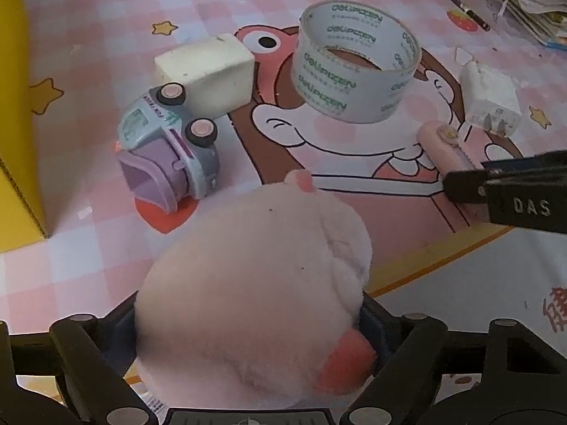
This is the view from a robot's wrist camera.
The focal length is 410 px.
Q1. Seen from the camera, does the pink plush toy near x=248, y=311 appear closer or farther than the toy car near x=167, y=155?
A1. Closer.

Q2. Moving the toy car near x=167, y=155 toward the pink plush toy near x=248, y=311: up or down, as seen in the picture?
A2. Down.

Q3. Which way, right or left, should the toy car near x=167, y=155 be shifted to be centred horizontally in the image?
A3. Right.

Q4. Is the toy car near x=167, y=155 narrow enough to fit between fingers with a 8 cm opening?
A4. Yes.

